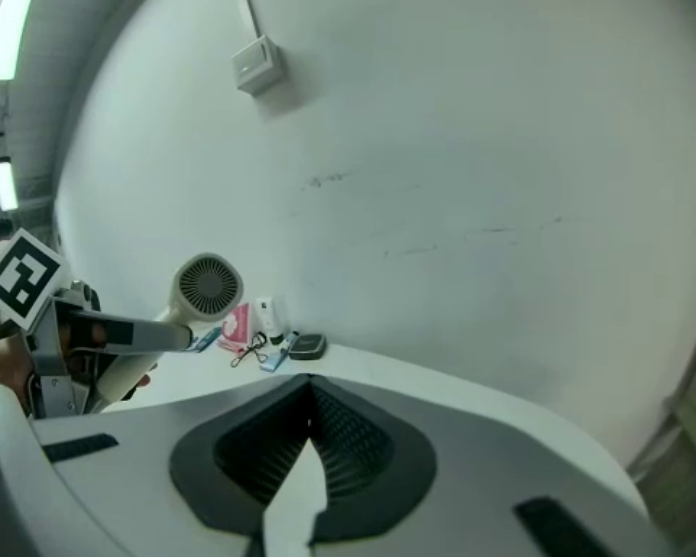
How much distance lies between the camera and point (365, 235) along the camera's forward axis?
372 millimetres

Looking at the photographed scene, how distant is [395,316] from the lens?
399 mm

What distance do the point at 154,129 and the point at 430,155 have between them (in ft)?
2.446

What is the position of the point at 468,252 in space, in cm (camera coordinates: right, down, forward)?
(19.2, -4.0, 33.5)

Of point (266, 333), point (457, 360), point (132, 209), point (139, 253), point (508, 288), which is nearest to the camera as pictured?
point (508, 288)

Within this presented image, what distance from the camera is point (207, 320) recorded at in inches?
6.97

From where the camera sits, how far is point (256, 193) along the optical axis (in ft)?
1.304

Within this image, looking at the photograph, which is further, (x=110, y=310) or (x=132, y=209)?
(x=110, y=310)

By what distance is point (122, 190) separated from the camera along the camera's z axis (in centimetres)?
53.6

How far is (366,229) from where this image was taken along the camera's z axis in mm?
368

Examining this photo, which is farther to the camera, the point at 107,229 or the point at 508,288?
the point at 107,229

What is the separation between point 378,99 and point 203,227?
1.580 feet

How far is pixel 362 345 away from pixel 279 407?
369mm

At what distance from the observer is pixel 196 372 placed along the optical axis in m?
0.388

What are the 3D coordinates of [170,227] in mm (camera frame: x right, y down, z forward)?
(-522, -151, 505)

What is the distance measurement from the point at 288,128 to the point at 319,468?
51.3 cm

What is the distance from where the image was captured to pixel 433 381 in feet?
0.979

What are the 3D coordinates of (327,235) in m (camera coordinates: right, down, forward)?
(-0.036, -0.079, 0.389)

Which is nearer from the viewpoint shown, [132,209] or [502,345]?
[502,345]

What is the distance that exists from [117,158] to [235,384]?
0.967 m

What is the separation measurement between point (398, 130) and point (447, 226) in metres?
0.167

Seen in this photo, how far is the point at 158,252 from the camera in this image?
558 mm

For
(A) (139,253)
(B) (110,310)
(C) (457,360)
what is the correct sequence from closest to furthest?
1. (C) (457,360)
2. (A) (139,253)
3. (B) (110,310)
